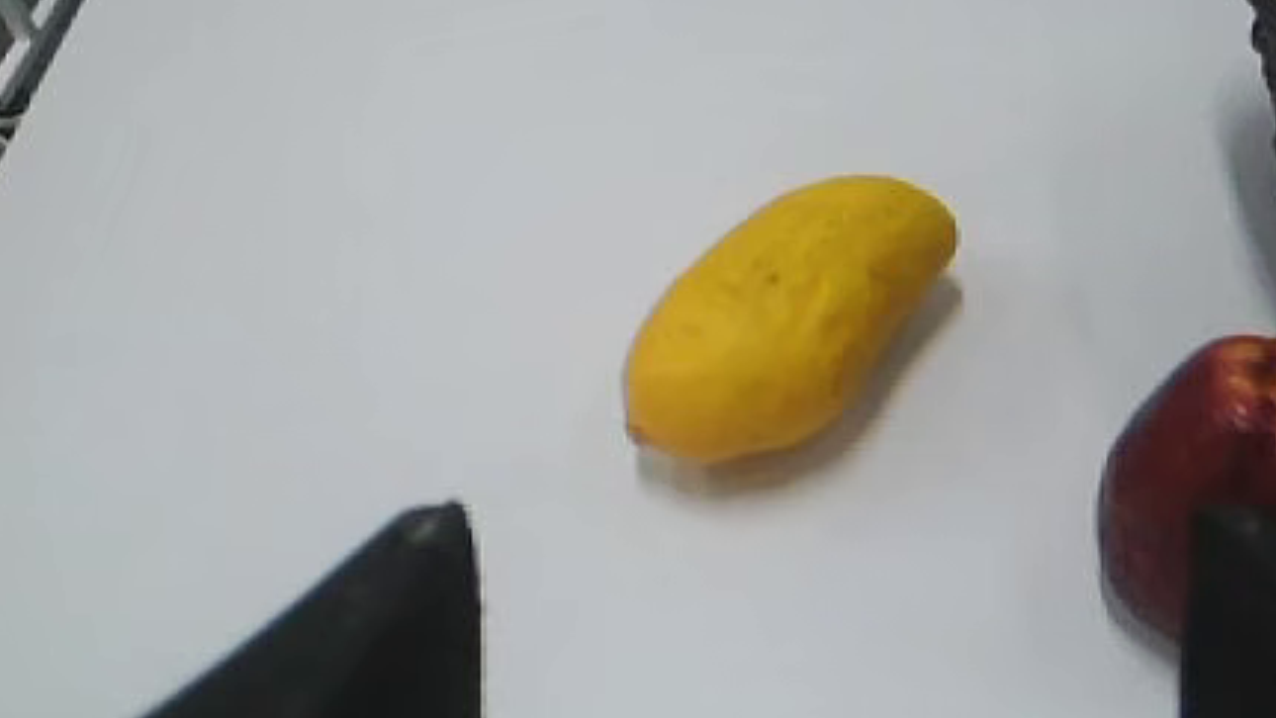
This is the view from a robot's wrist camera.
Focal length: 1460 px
Edge to edge, the mango spans 0.062 meters.
The longest measurement of the mango is around 0.110 meters.
